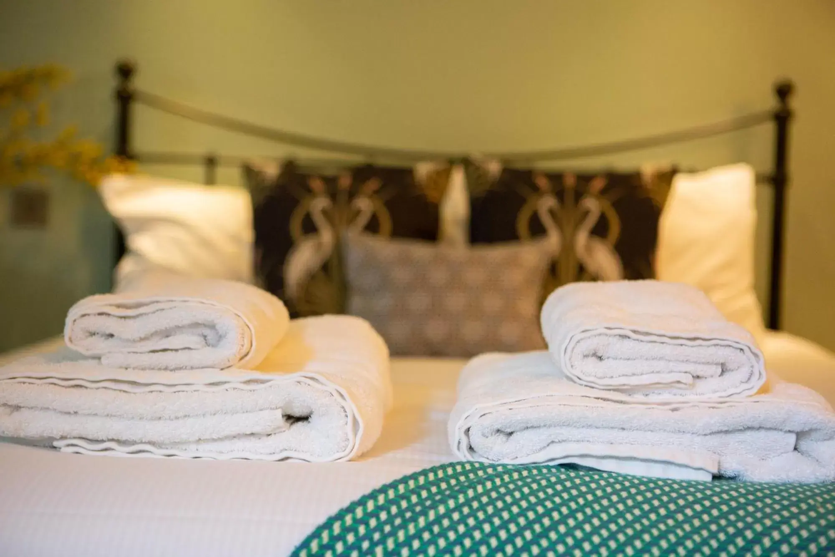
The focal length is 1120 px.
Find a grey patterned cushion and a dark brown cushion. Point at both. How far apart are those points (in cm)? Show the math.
Grey patterned cushion: at (447, 294), depth ≈ 225.0 cm
Dark brown cushion: at (574, 218), depth ≈ 238.6 cm
Difference across the image ≈ 31.8 cm
Depth difference = 238.6 - 225.0 = 13.6 cm
Total distance = √(difference across the image² + depth difference²) = √(31.8² + 13.6²) = 34.6 cm
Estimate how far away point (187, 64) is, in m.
2.795
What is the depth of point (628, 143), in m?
2.813
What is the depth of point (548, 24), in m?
2.790
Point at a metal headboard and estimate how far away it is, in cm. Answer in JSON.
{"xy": [415, 156], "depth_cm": 281.8}
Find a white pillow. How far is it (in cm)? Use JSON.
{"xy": [714, 239], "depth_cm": 248.7}
